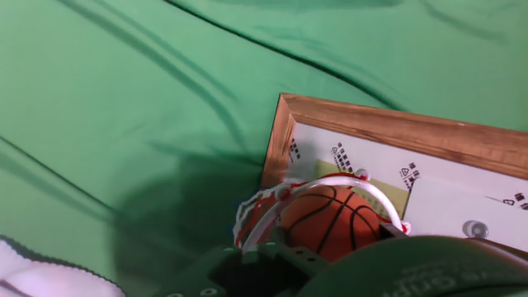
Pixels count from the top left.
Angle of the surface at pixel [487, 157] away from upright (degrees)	20
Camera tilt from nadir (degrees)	19
